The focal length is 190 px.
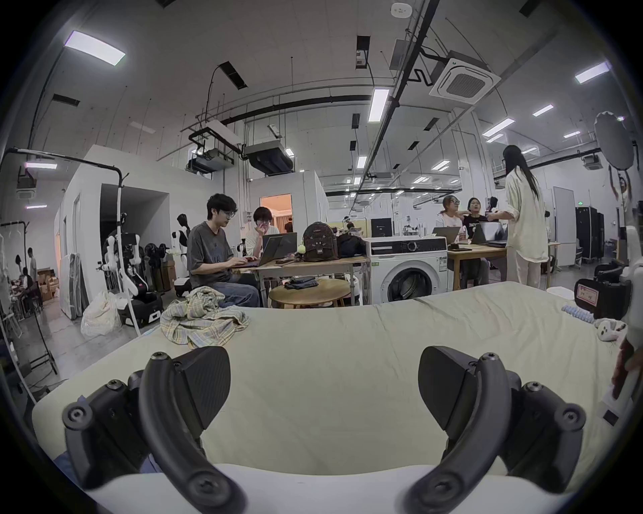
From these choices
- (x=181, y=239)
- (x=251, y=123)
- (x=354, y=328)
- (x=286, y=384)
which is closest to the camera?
(x=286, y=384)

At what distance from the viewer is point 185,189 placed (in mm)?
4060

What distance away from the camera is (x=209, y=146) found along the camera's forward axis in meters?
4.227

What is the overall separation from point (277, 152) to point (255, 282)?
14.399 feet

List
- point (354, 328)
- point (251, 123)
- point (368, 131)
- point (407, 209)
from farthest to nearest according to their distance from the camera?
point (407, 209) > point (368, 131) > point (251, 123) > point (354, 328)

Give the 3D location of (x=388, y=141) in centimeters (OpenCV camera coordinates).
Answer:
(282.0, -494.9, 681.9)

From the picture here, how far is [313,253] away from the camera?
4.176 feet

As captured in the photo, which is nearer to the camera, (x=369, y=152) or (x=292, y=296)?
(x=292, y=296)

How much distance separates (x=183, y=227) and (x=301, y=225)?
149.30 inches

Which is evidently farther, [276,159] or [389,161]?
[389,161]

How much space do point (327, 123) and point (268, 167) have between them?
2715 mm

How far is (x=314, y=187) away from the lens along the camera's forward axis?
6.041 metres

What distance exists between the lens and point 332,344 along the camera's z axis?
556 mm

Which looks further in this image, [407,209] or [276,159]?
[407,209]

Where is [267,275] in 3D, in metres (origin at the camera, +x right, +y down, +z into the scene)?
(-0.459, 0.149, 1.557)

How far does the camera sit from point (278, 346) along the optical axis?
0.556 meters

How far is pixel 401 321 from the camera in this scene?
653 millimetres

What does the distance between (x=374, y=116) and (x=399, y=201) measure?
4525mm

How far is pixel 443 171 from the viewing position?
6370mm

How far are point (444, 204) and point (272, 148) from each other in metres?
4.376

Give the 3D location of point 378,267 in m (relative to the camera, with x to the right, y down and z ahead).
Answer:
(0.381, 0.064, 1.235)

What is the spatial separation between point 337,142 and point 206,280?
7.143 meters
